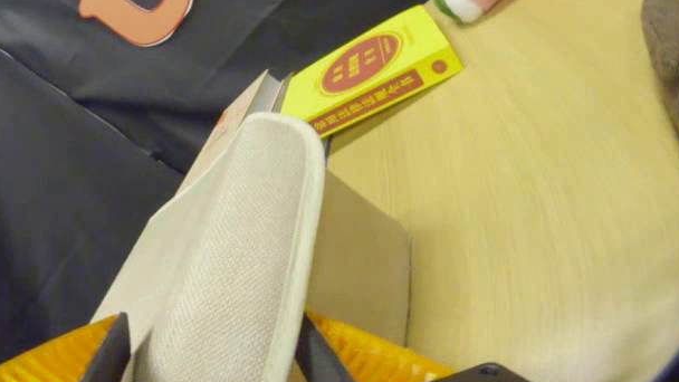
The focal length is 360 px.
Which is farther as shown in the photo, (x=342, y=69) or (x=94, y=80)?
(x=94, y=80)

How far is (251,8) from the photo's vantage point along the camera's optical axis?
68.2 cm

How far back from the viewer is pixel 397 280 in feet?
0.89

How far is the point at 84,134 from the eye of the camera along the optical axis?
86.1 centimetres

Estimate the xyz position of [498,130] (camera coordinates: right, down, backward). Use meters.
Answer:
(0.164, -0.061, -0.329)

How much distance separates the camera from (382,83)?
1.416ft

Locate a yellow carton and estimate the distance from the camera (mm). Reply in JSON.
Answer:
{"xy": [378, 66], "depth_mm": 457}

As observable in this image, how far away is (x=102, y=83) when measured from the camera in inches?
32.15

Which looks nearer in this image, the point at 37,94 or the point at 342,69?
the point at 342,69

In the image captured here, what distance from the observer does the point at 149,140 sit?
0.98 metres

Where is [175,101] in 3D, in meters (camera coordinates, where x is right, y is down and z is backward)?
(-0.432, -0.278, -0.866)

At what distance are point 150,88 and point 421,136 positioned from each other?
0.77m

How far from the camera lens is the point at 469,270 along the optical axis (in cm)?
27.0

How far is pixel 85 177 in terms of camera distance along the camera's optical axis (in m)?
0.85

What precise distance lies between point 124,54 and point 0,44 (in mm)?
511

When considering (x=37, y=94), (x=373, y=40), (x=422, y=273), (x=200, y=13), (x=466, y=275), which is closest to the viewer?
(x=466, y=275)

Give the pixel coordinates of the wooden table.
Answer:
(534,217)

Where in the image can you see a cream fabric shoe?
(226, 284)

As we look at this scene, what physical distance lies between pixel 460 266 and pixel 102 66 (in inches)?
40.05

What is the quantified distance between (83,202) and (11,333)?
51.6cm
